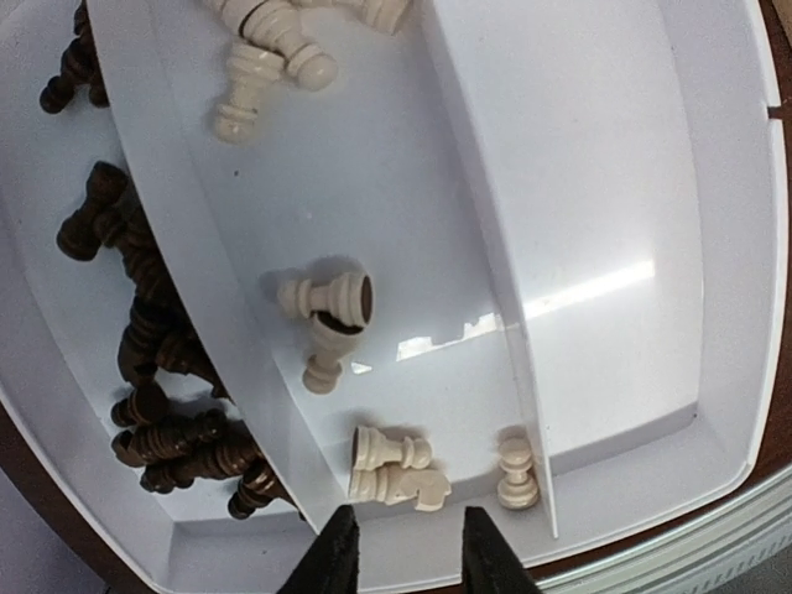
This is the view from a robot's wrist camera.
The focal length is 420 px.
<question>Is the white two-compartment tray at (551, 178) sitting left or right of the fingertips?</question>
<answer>right</answer>
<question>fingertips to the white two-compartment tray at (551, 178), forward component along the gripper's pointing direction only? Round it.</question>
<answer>0.06 metres</answer>
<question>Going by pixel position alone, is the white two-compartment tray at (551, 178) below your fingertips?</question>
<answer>no</answer>
